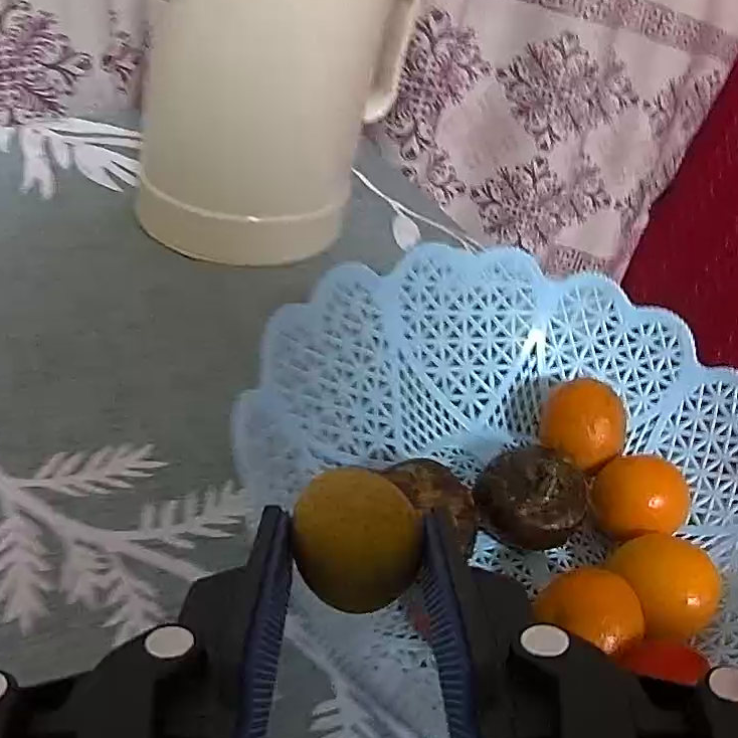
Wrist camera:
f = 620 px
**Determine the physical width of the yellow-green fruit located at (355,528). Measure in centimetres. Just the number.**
2.5

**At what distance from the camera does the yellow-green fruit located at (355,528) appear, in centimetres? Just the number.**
11.1

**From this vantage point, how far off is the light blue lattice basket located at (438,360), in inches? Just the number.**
10.1

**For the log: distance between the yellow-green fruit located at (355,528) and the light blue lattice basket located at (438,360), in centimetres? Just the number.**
15.4

